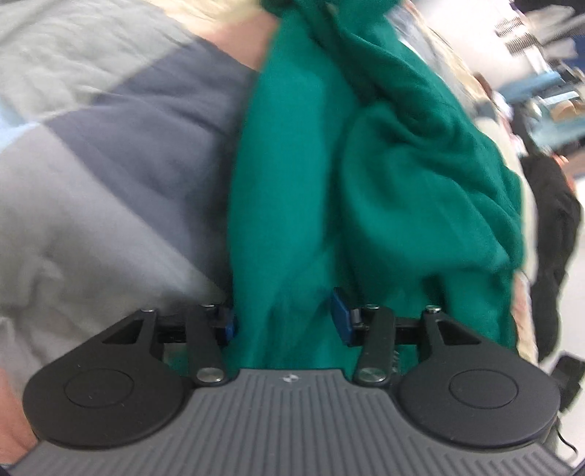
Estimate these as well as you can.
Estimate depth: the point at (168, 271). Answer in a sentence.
The depth is 13.5 cm.
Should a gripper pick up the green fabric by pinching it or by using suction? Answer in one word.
Pinching
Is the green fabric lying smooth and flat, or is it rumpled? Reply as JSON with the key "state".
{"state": "rumpled"}
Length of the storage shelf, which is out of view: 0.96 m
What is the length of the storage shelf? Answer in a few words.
0.96 m
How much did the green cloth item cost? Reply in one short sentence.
I can't tell its price from the photo.
